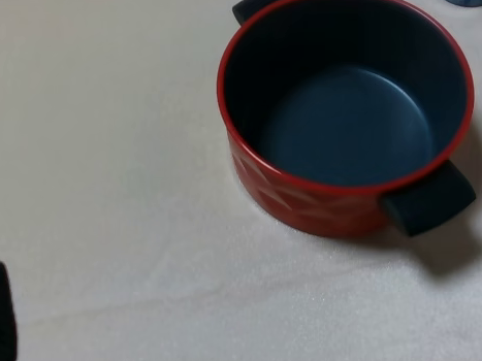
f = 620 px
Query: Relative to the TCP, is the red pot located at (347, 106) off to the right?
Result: Yep.
